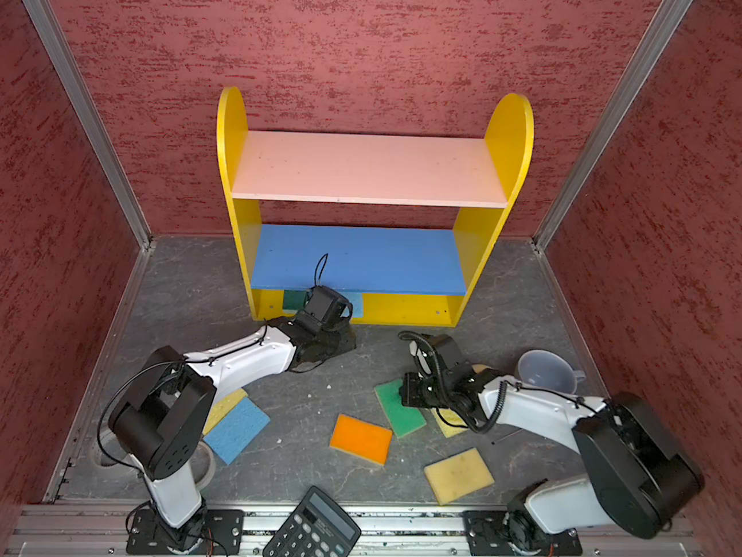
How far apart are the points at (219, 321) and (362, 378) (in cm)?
38.5
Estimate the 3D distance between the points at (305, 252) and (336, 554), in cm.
61.5
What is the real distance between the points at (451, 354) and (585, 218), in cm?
64.9
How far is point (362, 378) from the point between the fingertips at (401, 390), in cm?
9.2
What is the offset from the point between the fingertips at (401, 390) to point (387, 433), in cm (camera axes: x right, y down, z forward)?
-3.9, 7.4, -5.6
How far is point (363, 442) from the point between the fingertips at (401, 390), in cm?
14.1
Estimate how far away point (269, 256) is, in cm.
100.2
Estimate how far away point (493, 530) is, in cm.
75.1
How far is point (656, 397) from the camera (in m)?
0.848
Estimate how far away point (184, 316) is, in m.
1.059
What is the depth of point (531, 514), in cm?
64.3
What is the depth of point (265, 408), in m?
0.903
